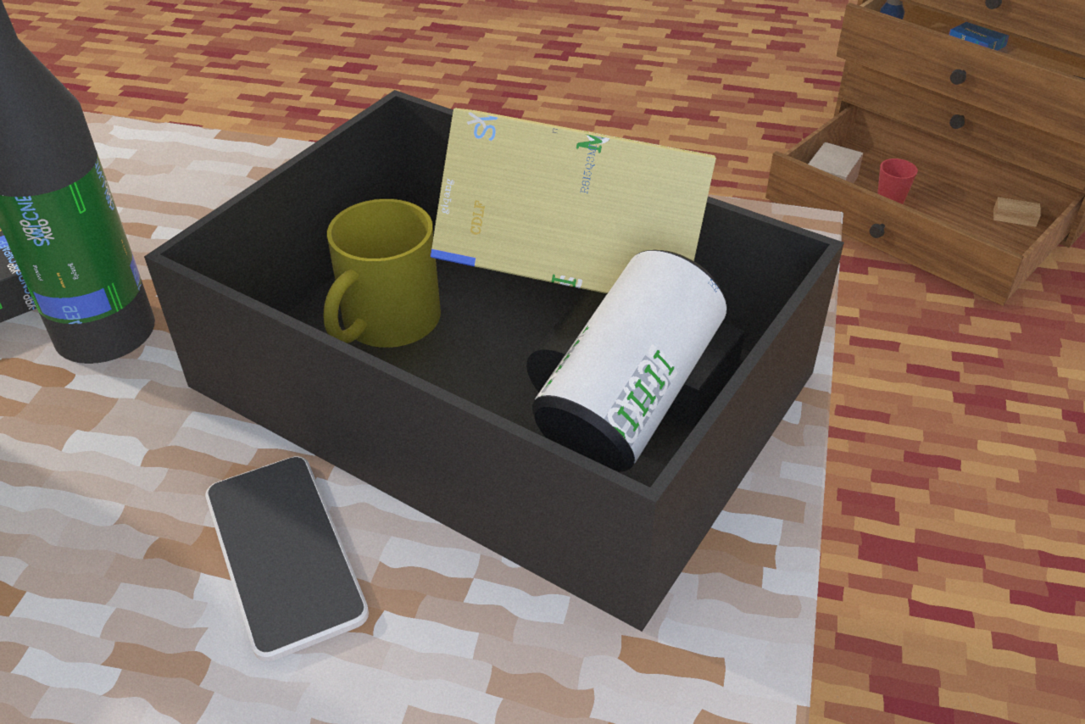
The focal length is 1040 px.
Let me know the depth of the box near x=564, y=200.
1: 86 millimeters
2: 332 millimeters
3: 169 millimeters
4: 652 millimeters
4

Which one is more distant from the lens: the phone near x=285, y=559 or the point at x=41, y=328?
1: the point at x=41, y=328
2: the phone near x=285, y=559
1

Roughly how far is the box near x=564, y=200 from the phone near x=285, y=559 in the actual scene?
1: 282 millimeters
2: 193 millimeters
1

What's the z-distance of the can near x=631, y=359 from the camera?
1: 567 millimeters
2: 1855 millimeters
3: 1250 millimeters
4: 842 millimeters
1

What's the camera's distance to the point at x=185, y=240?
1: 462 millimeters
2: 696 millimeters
2

